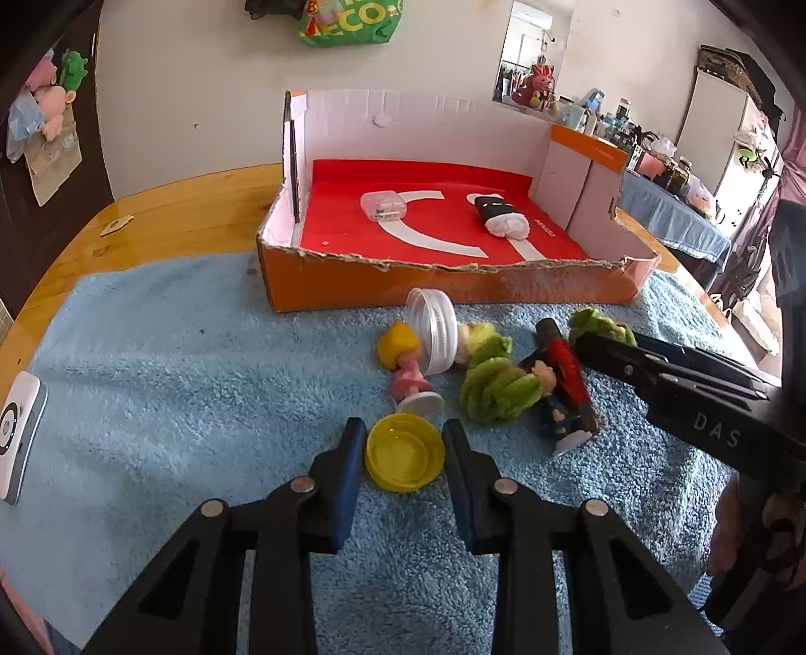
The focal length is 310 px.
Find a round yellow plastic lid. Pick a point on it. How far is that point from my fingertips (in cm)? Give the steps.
Where the fingertips would meet: pixel (402, 430), depth: about 13.1 cm
Round yellow plastic lid: pixel (404, 456), depth: about 11.2 cm
Forward = object depth - fingertip depth = 11.2 - 13.1 = -1.9 cm
Right of the fingertips: about 0.1 cm
Down from the fingertips: about 0.6 cm
Distance = sqrt(forward^2 + right^2 + down^2) = sqrt((-1.9)^2 + 0.1^2 + 0.6^2) = 2.0 cm
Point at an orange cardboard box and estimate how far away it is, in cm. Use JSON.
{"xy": [575, 171], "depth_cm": 24.6}
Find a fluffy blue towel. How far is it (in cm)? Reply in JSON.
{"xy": [186, 394], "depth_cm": 12.1}
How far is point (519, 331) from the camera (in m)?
0.171
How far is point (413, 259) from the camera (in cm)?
20.2
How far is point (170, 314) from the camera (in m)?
0.154
